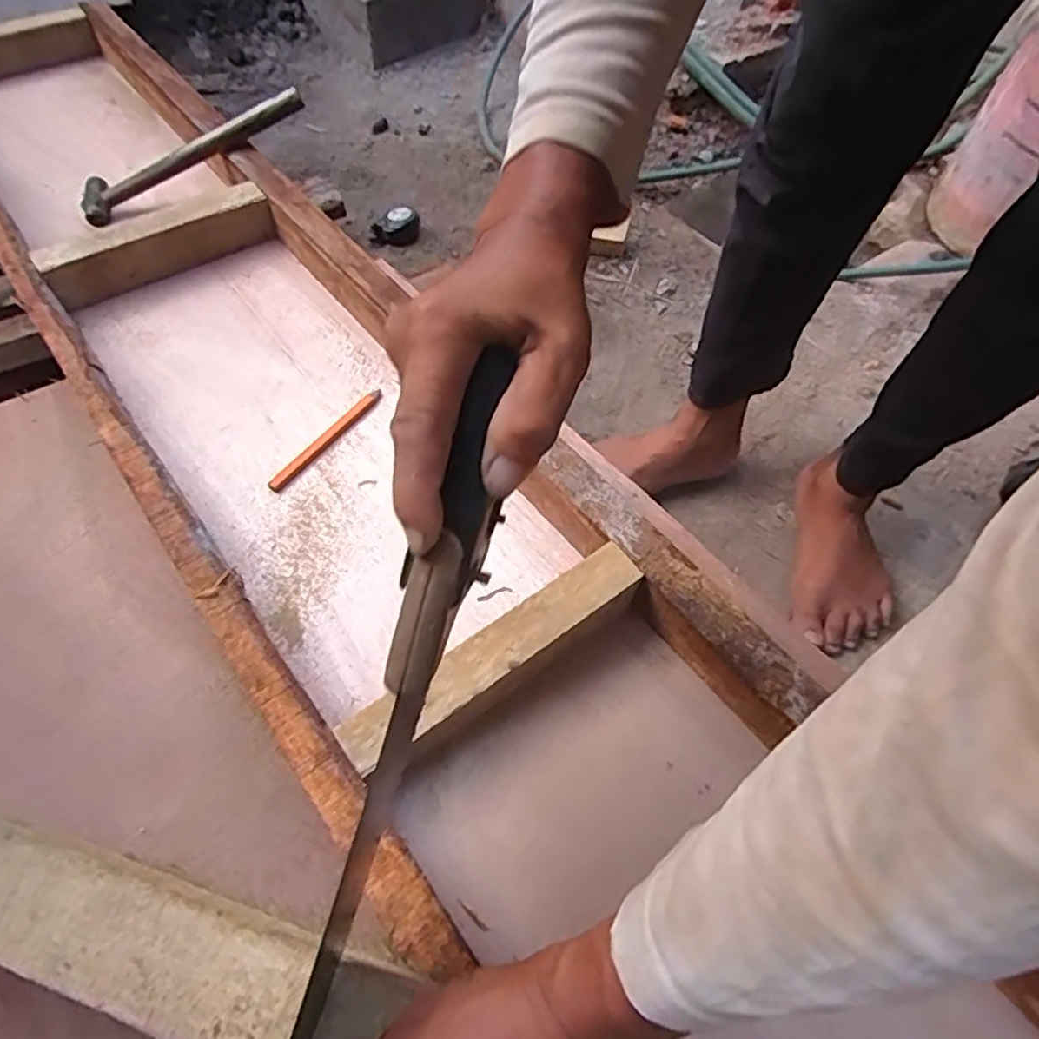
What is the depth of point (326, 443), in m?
0.624
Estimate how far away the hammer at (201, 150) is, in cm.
80.4
